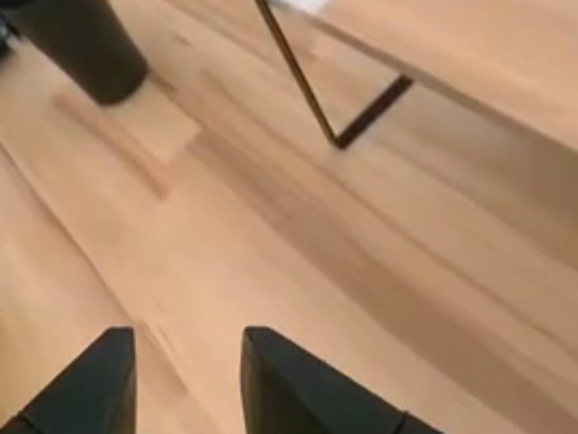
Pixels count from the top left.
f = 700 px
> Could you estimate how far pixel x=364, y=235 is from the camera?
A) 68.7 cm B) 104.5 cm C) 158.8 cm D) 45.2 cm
D)
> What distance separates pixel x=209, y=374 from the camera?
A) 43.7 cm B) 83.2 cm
A)
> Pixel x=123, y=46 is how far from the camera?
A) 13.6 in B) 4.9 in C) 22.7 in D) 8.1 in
C)
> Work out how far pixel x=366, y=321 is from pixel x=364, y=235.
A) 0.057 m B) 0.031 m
A)
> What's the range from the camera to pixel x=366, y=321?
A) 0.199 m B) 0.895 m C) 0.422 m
C)
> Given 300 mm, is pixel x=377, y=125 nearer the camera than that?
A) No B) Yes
A)
